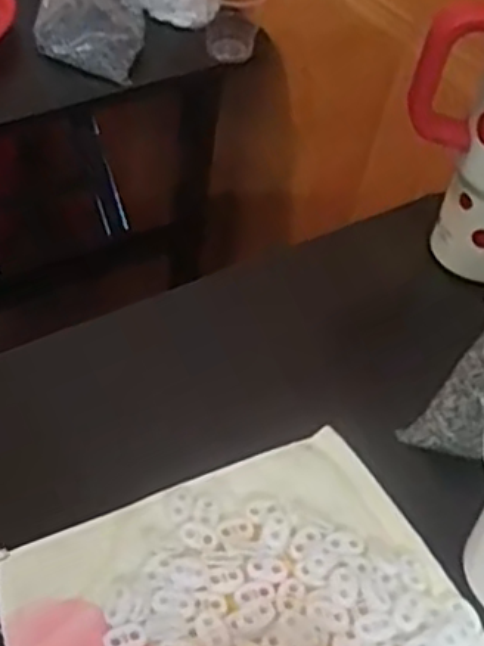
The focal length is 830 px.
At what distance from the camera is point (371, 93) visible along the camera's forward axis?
81.3cm

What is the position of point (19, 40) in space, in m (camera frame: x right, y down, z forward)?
(-0.225, -0.285, 0.834)

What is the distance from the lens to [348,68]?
2.875 feet

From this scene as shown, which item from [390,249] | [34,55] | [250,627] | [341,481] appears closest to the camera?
[250,627]

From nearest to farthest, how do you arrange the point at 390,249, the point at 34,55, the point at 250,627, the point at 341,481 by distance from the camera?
the point at 250,627, the point at 341,481, the point at 390,249, the point at 34,55

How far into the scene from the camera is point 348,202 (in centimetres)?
89.3

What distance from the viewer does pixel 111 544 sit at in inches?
18.13

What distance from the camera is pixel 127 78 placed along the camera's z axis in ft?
2.67

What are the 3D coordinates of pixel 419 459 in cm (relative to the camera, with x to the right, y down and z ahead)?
(15.4, 12.0, 74.9)

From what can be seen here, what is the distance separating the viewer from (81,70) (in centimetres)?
80.2

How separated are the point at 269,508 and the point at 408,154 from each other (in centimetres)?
48.0

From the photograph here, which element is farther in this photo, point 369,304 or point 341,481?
point 369,304

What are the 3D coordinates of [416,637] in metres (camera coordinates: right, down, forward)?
(0.090, 0.164, 0.440)

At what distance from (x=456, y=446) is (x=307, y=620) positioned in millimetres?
156

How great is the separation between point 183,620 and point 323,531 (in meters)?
0.10

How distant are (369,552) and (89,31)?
56.7 cm

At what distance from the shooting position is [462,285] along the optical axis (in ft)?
2.30

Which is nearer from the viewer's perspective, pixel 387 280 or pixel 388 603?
pixel 388 603

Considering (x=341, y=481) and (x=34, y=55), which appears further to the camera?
(x=34, y=55)

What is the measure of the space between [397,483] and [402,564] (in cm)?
28.8

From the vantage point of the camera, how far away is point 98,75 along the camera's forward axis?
2.619ft

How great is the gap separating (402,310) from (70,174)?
461 millimetres

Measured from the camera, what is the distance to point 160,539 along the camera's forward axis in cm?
46.3
